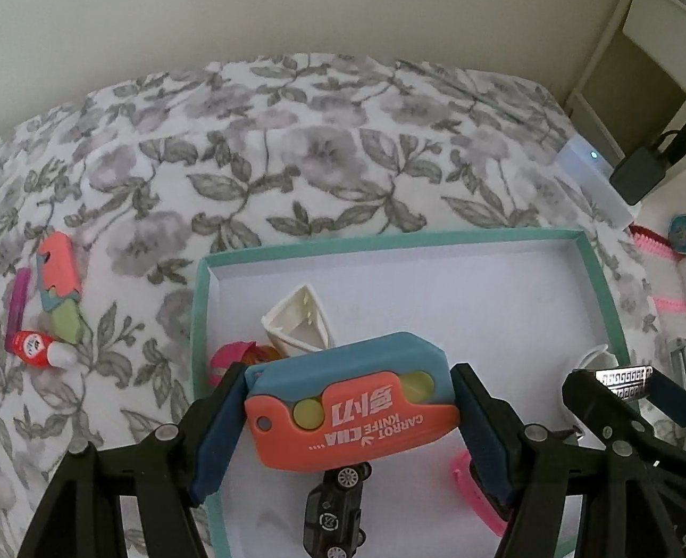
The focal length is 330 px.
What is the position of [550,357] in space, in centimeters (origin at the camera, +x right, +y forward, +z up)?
(14.9, 19.6, -5.6)

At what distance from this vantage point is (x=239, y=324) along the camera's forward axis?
0.642 ft

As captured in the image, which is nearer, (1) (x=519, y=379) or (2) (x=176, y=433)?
(2) (x=176, y=433)

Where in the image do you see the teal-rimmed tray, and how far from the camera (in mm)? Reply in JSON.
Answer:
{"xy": [201, 343], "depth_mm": 171}

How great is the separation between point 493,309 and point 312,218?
14.5 cm

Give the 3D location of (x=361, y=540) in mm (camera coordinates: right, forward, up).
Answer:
(10, 141, -147)

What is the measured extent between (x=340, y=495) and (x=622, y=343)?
0.737 feet

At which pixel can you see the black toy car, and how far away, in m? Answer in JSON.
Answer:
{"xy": [333, 518], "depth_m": 0.126}

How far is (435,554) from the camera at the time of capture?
13.9 cm

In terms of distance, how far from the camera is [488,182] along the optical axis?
0.26m

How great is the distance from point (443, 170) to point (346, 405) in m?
0.23

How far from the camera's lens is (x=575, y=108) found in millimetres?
404

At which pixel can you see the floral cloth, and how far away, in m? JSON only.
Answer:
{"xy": [295, 156], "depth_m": 0.258}

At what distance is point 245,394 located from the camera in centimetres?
10.2

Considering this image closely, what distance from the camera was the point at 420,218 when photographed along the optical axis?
0.793 feet

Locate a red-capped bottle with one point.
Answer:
(38, 349)

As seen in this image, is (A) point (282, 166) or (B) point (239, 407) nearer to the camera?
(B) point (239, 407)

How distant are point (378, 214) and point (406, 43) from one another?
305 mm

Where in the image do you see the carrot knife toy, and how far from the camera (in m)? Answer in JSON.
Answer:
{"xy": [349, 396], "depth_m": 0.096}

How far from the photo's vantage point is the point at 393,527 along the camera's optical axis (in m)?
0.15

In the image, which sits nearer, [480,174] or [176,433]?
[176,433]

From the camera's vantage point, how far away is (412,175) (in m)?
0.26
